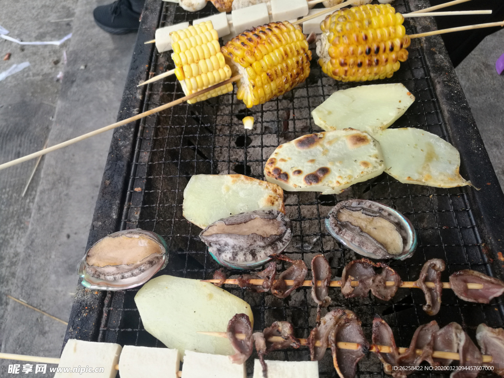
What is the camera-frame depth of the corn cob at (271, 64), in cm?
29.6
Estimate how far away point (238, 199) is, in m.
0.254
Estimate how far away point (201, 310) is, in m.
0.215
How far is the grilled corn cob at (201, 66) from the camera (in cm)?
30.2
